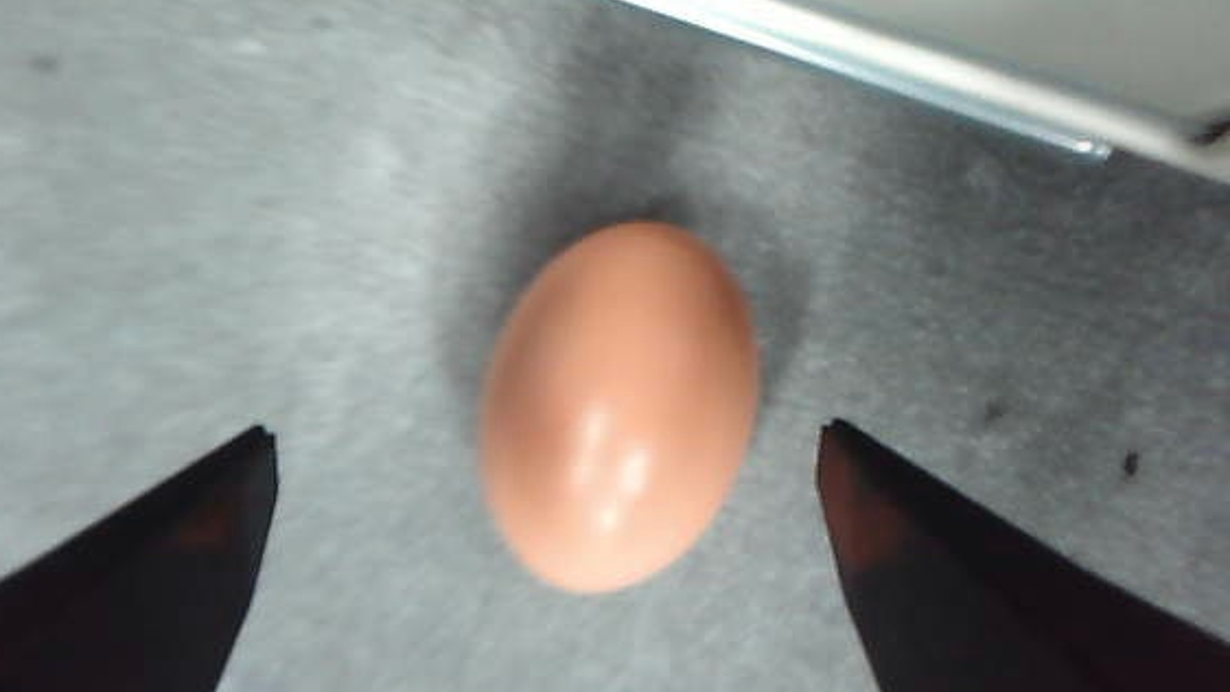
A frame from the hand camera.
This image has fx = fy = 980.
**Hey, how wide's the egg (inches)?**
Approximately 1.7 inches.

